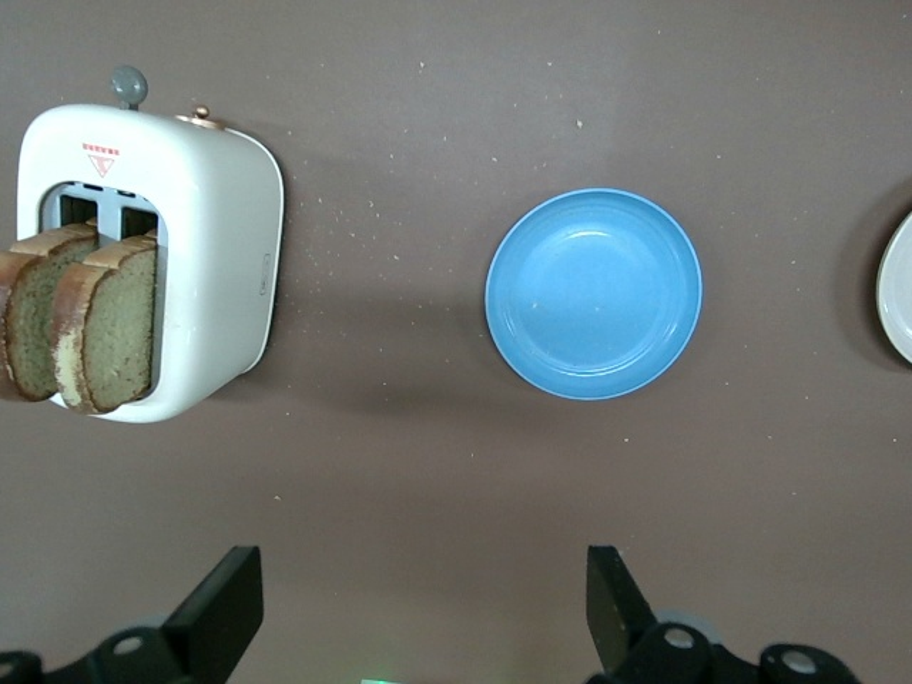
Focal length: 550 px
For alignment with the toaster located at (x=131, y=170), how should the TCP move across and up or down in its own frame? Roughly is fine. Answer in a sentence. Depth aside, aligning with the toaster located at (x=131, y=170) needs a move of 21 centimetres left and 16 centimetres up.
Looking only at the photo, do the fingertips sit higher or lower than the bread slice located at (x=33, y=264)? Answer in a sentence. The fingertips are lower in the photo.
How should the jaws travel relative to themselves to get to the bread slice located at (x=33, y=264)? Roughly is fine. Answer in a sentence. For the jaws to reach the bread slice located at (x=33, y=264), they need to travel 25 centimetres left, 10 centimetres up and 17 centimetres forward.
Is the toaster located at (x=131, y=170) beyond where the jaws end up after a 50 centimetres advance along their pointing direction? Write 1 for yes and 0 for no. 0
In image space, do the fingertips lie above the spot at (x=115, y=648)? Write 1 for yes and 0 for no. 1.
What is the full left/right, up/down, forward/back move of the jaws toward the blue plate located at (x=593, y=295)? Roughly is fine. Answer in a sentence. I can touch the blue plate located at (x=593, y=295) with my fingertips by moving 14 centimetres right, 8 centimetres up and 37 centimetres forward.
